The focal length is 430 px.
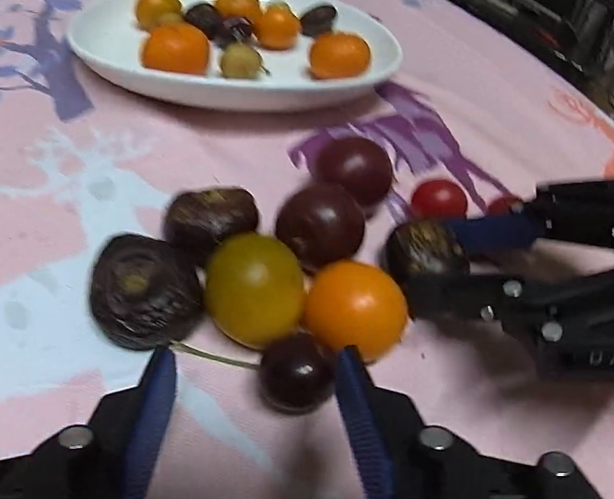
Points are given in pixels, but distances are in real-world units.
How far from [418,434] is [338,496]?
67 millimetres

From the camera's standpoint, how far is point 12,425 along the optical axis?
0.11 metres

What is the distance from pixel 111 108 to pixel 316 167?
0.448 feet

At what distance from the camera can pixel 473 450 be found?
0.241 ft

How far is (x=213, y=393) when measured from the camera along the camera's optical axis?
0.469 ft

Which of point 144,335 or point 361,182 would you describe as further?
point 361,182

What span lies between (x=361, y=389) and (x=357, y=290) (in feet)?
0.18

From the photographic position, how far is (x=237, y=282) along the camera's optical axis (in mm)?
142

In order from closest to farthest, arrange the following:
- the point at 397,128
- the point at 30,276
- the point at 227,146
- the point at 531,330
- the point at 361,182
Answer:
the point at 531,330 < the point at 30,276 < the point at 361,182 < the point at 227,146 < the point at 397,128

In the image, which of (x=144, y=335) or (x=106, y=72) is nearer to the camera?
(x=144, y=335)

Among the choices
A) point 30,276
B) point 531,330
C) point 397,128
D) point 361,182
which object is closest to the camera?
point 531,330

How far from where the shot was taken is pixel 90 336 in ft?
0.47

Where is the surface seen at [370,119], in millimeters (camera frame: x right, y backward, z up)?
(44, -281, 88)

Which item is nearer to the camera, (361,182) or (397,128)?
(361,182)

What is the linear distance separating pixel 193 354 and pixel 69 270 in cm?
6.6

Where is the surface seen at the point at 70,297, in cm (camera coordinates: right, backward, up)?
(-9.4, -15.2, -2.0)

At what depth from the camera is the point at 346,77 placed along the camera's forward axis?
273 millimetres

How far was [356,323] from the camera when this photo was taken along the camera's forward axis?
144 millimetres

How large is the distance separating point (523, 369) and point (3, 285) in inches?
9.22

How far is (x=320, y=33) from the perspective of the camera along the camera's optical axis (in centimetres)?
34.5

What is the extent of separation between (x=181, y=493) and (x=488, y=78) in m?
0.43

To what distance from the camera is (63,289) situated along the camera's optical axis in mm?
153

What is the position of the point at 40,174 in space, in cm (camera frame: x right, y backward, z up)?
(-13.8, -19.0, 4.0)
